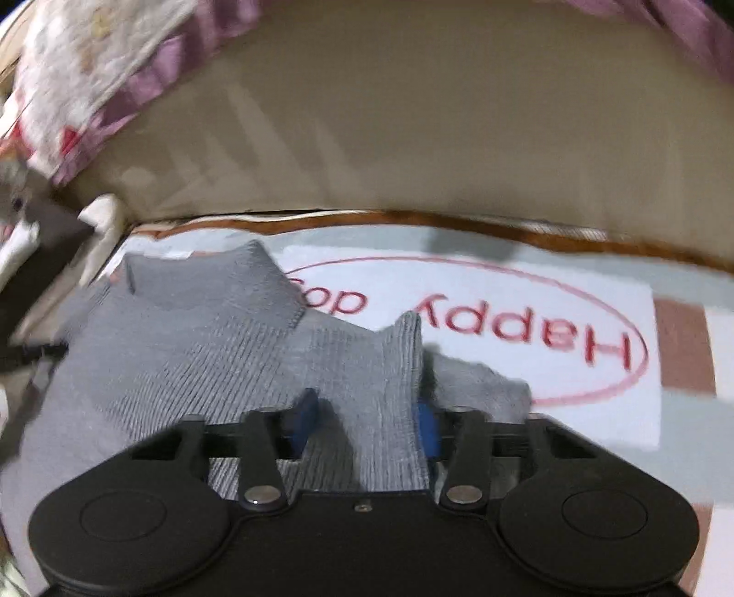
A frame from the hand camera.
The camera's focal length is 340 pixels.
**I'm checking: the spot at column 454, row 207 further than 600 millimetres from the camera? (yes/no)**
No

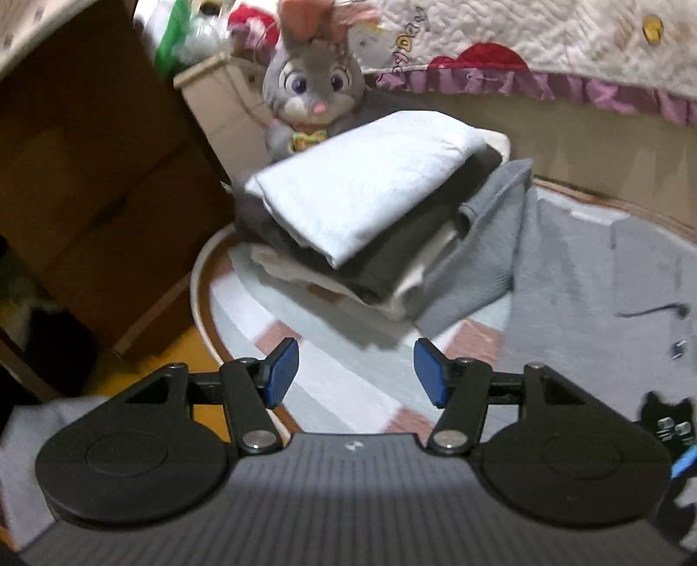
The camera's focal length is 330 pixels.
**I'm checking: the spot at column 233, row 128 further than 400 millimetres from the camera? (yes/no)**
Yes

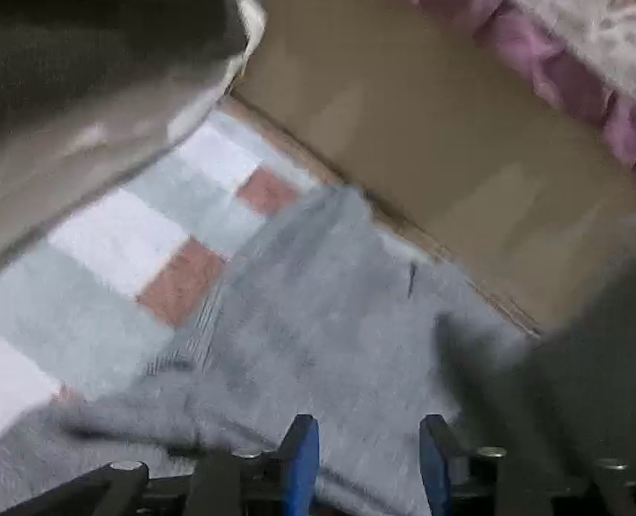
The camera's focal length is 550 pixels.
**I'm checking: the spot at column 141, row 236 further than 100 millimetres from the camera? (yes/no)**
Yes

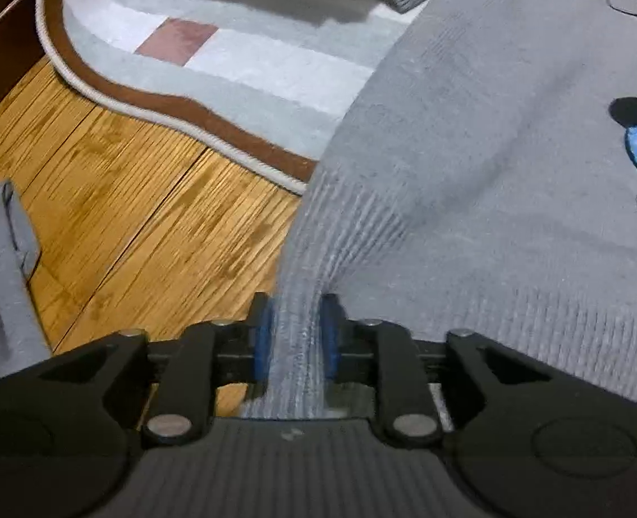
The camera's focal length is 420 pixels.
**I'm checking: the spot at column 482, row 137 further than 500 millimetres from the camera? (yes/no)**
No

